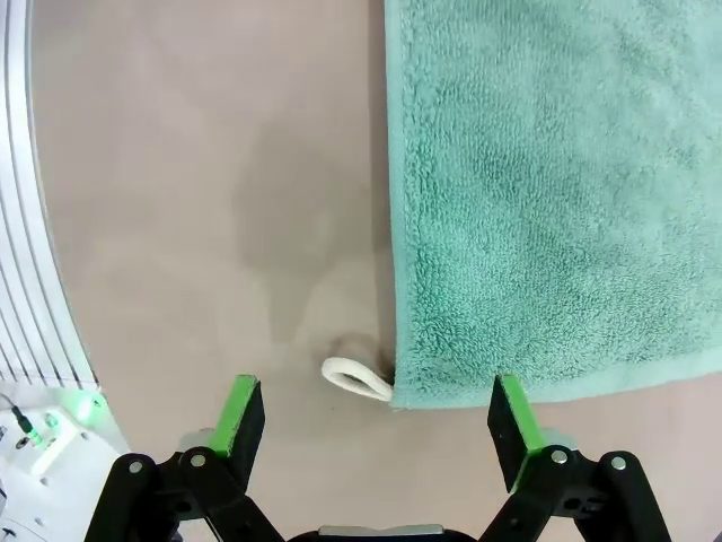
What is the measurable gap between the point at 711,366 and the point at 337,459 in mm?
224

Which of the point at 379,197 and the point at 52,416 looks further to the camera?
the point at 52,416

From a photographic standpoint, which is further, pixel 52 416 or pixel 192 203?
pixel 52 416

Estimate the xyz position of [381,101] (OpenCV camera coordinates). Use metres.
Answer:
(0.006, -0.059, 0.128)

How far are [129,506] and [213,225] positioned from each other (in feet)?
0.334

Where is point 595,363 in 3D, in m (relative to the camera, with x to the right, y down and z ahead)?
(0.110, 0.040, 0.169)

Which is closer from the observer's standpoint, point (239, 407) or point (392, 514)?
point (239, 407)

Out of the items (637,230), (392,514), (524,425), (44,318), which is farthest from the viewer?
(44,318)

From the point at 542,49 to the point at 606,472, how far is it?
0.135 m

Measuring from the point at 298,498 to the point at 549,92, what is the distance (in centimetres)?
22.9

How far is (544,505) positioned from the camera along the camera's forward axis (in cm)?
7.4

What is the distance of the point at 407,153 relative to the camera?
133 mm

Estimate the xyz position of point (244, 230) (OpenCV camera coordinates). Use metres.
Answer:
(-0.043, -0.018, 0.145)

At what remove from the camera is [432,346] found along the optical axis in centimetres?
16.2

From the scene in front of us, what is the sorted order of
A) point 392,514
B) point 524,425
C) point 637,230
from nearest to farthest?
point 524,425, point 637,230, point 392,514

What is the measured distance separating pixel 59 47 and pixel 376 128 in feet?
0.448

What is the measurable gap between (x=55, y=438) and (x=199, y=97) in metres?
0.412

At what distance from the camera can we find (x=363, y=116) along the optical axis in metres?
0.130

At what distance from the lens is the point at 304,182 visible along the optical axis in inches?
5.44

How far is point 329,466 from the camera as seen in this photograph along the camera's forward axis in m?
0.192

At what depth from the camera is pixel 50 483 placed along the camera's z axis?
284 millimetres

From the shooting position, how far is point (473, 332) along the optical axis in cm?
16.0

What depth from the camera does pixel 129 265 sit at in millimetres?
150
